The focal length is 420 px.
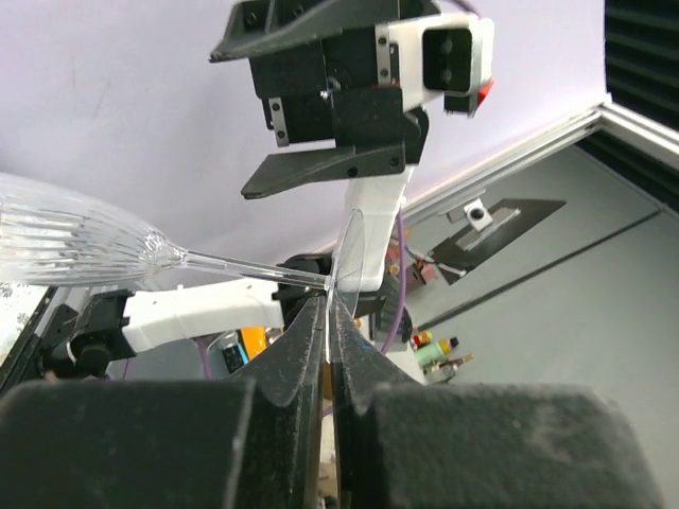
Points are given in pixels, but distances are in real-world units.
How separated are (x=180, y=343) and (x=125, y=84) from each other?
48.8 centimetres

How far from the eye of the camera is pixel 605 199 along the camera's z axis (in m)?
2.948

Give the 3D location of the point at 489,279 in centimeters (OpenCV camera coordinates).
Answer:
(112.6, 15.0, 295.2)

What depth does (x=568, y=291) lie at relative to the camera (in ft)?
8.717

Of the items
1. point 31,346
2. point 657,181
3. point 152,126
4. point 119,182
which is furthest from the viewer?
point 657,181

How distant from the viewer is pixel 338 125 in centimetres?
30.2

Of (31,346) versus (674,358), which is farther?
(674,358)

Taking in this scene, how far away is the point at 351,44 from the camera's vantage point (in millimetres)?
284

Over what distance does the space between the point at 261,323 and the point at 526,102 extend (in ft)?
1.975

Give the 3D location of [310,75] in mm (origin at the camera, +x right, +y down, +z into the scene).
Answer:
(-14, -126, 287)

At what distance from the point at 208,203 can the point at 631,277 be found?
2.749 metres

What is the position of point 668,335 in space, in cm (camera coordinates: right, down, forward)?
(186.9, 42.8, 227.4)

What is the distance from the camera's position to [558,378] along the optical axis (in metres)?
2.378

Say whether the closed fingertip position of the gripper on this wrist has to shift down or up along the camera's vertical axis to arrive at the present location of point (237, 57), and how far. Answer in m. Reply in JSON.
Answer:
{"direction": "up", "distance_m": 0.119}

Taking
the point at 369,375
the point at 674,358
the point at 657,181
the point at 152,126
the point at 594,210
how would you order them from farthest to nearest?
the point at 594,210 → the point at 657,181 → the point at 674,358 → the point at 152,126 → the point at 369,375

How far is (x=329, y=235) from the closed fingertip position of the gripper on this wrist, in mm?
722

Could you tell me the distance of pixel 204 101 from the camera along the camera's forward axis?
641 millimetres

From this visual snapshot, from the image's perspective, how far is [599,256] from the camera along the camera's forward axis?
8.875ft

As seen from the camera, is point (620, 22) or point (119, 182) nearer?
point (119, 182)

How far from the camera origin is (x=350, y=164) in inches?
11.44

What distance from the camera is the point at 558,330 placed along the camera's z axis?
2540 mm

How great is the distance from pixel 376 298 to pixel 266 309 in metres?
0.136

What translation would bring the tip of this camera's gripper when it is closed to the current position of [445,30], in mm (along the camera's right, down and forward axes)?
(77, -170, 126)

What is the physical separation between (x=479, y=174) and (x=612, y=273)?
2.372 meters

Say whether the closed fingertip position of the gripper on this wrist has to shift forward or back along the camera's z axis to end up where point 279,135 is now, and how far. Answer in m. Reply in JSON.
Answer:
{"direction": "forward", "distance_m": 0.167}

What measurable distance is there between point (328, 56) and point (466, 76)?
95 millimetres

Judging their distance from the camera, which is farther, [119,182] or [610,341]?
[610,341]
